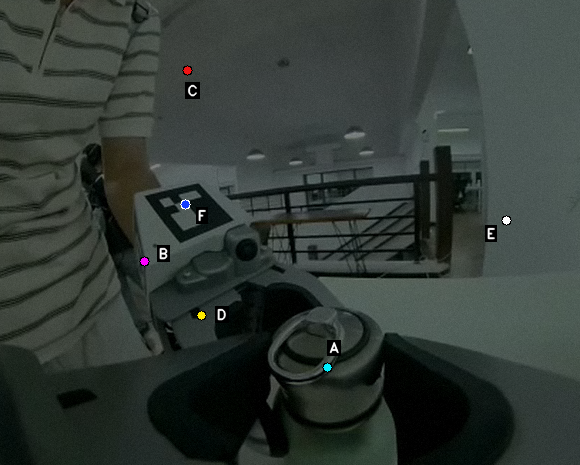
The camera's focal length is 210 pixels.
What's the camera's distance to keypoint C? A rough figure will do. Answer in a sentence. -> The camera is 115 inches from keypoint C.
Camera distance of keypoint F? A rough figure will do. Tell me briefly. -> Depth: 6 inches.
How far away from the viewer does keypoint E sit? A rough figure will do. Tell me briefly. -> Around 21 inches.
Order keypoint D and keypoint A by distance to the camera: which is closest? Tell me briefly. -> Should be keypoint A.
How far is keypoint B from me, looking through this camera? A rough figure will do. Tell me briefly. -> Close to 5 inches.
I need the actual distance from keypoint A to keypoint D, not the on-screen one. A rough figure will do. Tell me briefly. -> 3 inches
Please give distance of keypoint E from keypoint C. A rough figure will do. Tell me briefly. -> Close to 170 inches.
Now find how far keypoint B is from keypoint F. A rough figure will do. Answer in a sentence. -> My estimate is 2 inches.
